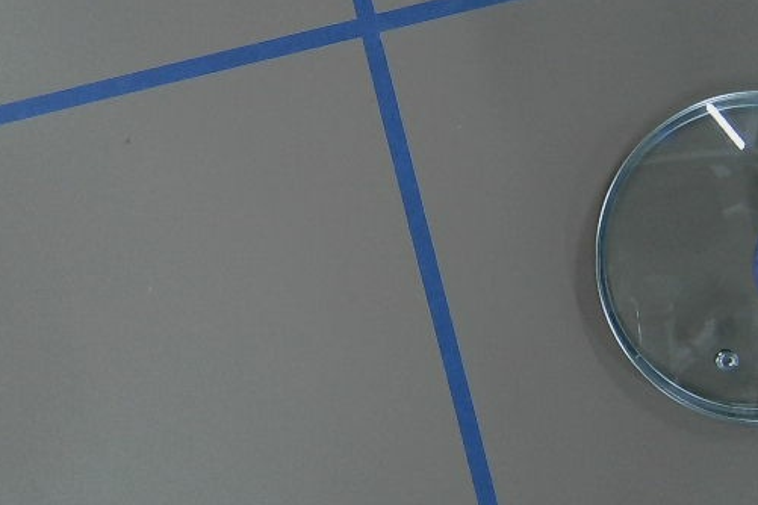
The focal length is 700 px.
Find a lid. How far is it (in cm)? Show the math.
Location: (707, 213)
Opposite edges: (704, 102), (704, 412)
Size in pixels = 412 - 102 = 310 px
Physical size ≈ 16.4 cm
Distance = focal length * physical size / size in pixels = 700 * 16.4 / 310 = 37.0 cm
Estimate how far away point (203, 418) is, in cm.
37.4
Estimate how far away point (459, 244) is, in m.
0.376
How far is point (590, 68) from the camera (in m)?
0.377
